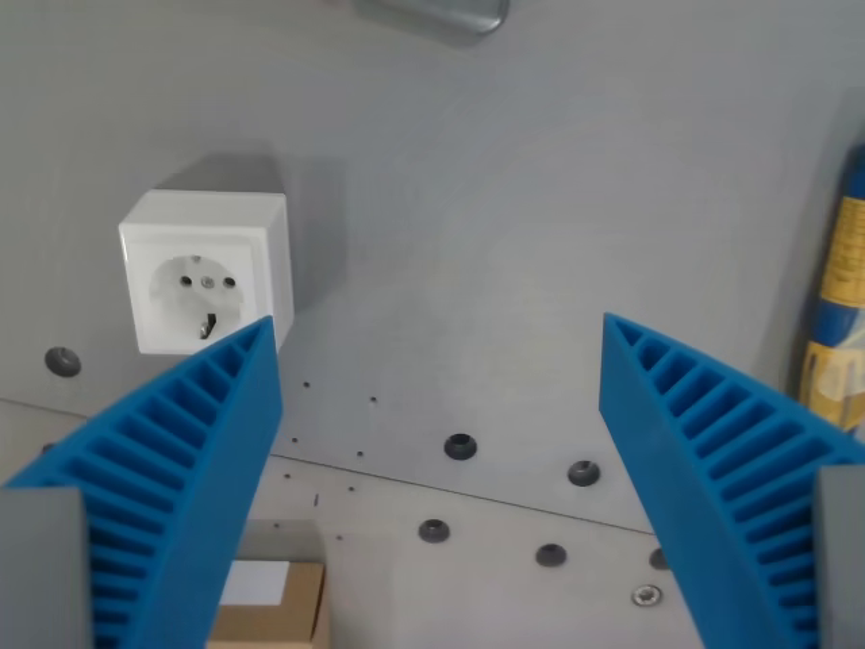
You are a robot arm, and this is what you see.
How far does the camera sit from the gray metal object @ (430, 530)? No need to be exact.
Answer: 19 inches.
